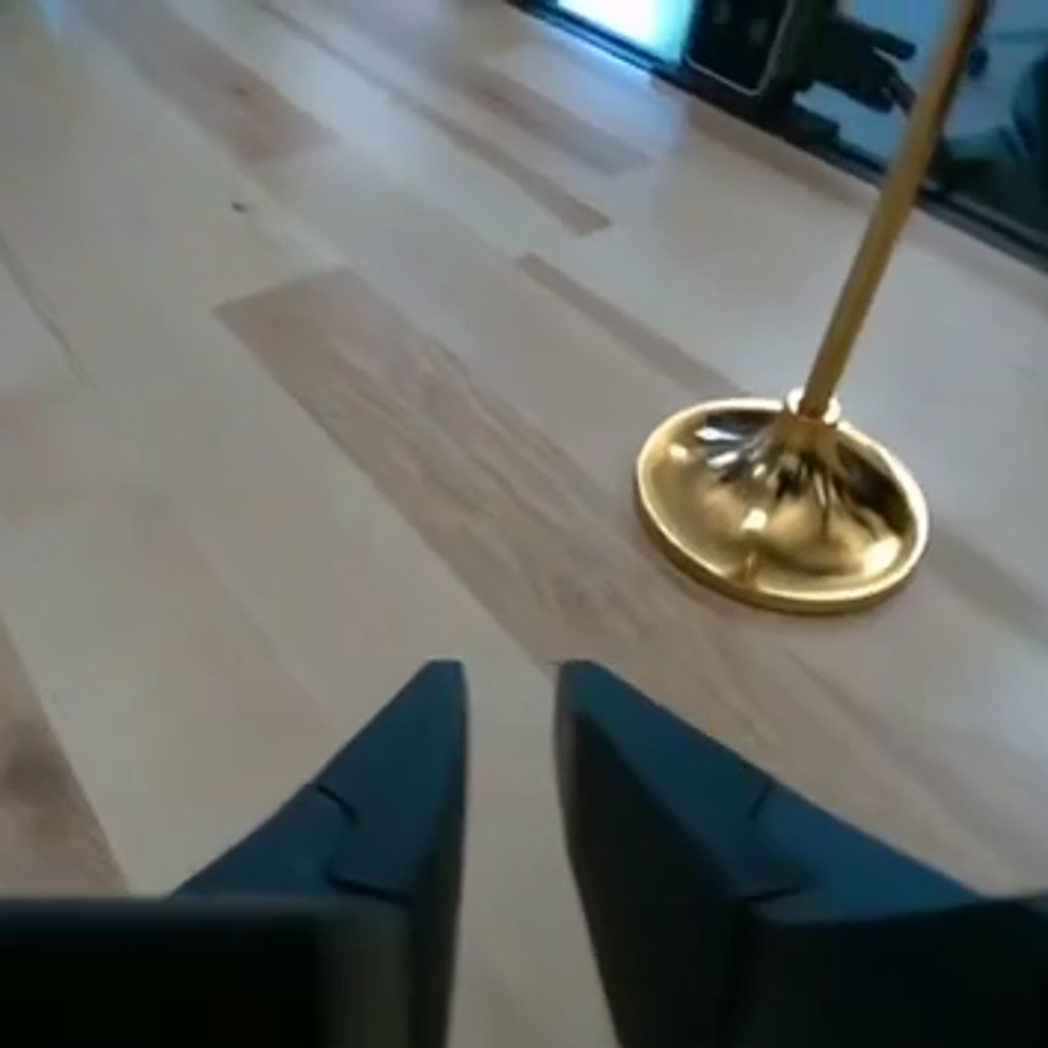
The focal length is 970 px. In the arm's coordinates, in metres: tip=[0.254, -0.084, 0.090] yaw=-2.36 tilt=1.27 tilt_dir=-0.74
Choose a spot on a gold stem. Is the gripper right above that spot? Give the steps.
Gold stem: at (892, 203)
Going straight down, the gripper lands at: (566, 1039)
Gap right in the image ≈ 0.074 m
Gap up in the image ≈ 0.094 m
Image right, in the arm's axes = (cos(yaw), sin(yaw)) = (cos(-2.36), sin(-2.36)) = (-0.710, -0.704)
Image up, in the arm's axes = (-sin(yaw), cos(yaw)) = (0.704, -0.710)
Move = gap right × image right + gap up × image up = 0.074 × (-0.710, -0.704) + 0.094 × (0.704, -0.710) = (0.014, -0.119) m
Target = tip + move = (0.254, -0.084) + (0.014, -0.119) = (0.268, -0.203) m
Length of the move = √(0.014² + (-0.119)²) = 0.120 m
Lined up (within 0.02 m)? 0.120 ≥ 0.02, so no
